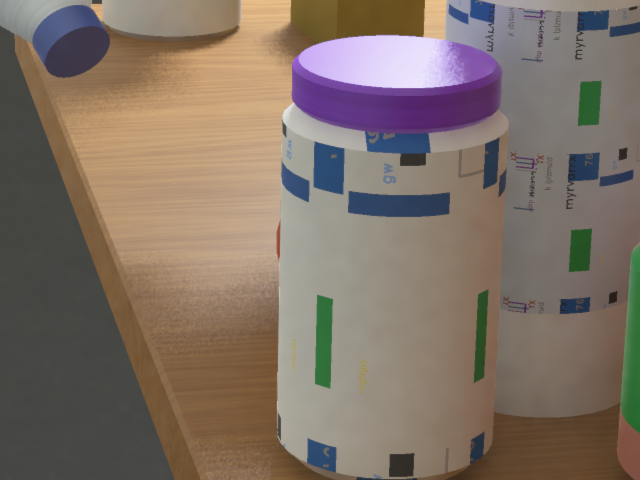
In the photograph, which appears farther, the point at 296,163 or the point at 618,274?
the point at 618,274

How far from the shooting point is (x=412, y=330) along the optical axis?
0.76 m

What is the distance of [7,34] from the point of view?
4383 millimetres

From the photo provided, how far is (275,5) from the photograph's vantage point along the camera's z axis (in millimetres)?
1405

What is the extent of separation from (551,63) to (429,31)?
1.849 feet

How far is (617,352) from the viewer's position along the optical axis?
0.84m

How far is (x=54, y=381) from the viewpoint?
284.1 centimetres

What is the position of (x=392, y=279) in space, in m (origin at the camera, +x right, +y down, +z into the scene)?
(0.023, 0.013, 0.751)

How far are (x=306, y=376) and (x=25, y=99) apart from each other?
325.5 centimetres

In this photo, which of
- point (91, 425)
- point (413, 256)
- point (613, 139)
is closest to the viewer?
point (413, 256)

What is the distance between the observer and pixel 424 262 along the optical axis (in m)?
0.75

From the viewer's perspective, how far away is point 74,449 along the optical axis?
265.8 centimetres

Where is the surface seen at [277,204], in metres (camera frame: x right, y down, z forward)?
(-0.019, -0.016, 1.056)

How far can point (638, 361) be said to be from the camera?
2.517 ft

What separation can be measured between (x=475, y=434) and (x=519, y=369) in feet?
0.18

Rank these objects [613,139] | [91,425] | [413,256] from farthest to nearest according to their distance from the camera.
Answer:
[91,425] > [613,139] > [413,256]

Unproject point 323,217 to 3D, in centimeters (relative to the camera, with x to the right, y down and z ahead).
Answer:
(0.1, -0.7, 75.2)

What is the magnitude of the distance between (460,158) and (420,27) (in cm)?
56.9

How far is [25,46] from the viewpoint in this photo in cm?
133.2

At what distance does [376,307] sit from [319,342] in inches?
1.00

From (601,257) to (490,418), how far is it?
2.92 inches
